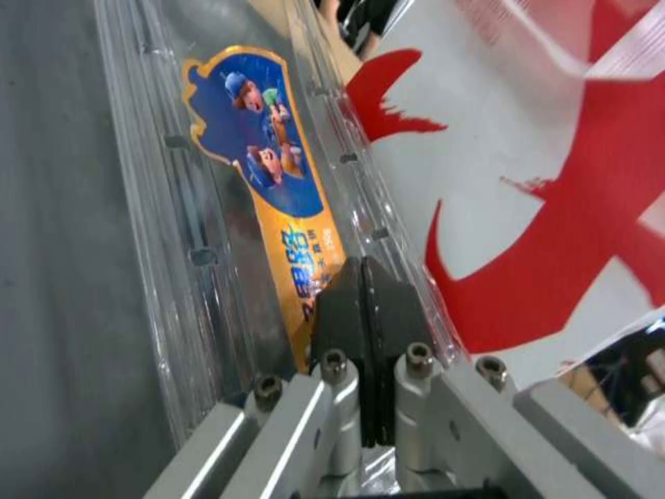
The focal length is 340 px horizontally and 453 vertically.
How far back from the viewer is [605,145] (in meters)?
0.214

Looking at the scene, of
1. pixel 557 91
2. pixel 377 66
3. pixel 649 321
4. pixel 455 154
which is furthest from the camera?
pixel 377 66

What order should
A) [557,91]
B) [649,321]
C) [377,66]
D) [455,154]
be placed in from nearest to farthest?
[649,321] → [557,91] → [455,154] → [377,66]

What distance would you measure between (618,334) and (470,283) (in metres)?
0.092

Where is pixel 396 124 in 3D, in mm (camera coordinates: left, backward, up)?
(-62, -325, 92)

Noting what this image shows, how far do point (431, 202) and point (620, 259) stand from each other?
130 mm

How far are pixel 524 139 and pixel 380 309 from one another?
19.3cm

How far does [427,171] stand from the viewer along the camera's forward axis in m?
0.295

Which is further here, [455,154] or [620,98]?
[455,154]

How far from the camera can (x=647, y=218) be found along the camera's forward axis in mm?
201

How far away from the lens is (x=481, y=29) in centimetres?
27.9

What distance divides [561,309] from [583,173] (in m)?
0.069

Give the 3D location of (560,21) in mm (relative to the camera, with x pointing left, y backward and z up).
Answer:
(-161, -236, 122)

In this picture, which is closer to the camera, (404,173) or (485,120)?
(485,120)

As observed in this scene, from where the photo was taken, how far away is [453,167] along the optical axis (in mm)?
278

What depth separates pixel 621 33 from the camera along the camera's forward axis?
21.1cm

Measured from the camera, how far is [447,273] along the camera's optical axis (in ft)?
0.906

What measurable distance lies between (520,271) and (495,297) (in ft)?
0.073

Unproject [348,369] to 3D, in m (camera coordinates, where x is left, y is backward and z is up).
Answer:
(-0.005, -0.099, -0.026)

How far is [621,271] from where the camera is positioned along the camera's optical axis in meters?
0.207

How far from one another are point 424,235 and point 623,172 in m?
0.136

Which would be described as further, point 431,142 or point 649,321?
point 431,142

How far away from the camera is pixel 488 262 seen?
25.6 cm
